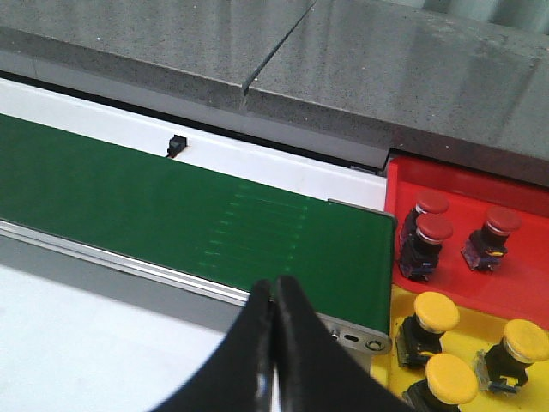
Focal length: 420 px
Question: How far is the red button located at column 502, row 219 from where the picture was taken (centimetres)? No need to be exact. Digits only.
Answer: 47

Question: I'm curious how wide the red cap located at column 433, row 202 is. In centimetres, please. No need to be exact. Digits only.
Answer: 4

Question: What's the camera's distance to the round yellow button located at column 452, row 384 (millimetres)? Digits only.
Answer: 314

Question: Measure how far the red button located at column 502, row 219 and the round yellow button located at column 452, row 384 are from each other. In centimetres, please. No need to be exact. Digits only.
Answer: 22

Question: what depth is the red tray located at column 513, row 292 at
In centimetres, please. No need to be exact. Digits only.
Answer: 48

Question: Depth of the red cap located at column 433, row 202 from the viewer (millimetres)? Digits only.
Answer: 475

